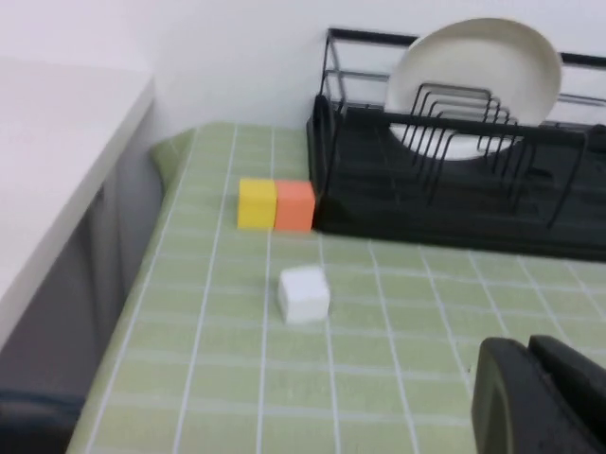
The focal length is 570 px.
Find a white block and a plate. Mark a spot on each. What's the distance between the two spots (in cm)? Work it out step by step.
White block: pixel (304, 292), depth ~ 42.5 cm
Plate: pixel (504, 61), depth ~ 67.1 cm
Difference in the image plane ~ 34.0 cm
Depth difference = 67.1 - 42.5 = 24.6 cm
Straight-line distance = sqrt(difference in the image plane**2 + depth difference**2) = sqrt(34.0**2 + 24.6**2) = 42.0 cm
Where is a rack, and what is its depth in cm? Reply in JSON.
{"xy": [531, 194], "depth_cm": 63.0}
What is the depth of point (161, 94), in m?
0.75
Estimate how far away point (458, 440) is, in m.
0.36
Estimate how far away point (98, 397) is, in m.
0.35
